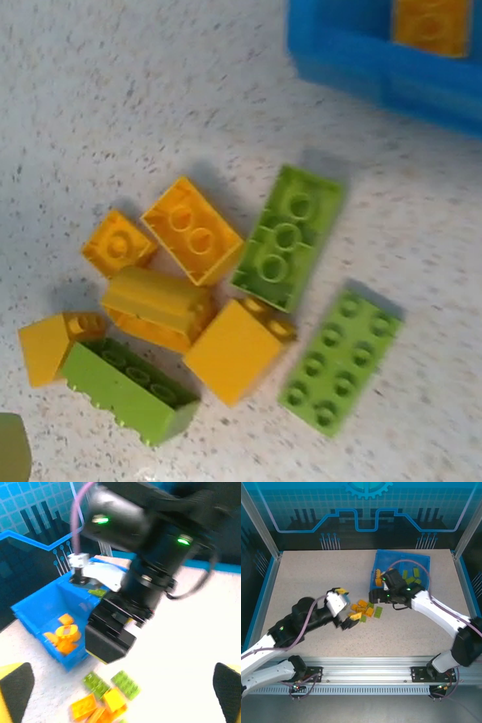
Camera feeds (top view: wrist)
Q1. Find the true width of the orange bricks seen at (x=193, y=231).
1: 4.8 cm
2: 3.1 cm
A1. 2

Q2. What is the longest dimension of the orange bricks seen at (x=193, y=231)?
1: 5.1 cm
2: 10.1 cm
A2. 1

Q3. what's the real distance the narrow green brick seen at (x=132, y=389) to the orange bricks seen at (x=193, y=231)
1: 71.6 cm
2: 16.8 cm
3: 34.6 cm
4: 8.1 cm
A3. 4

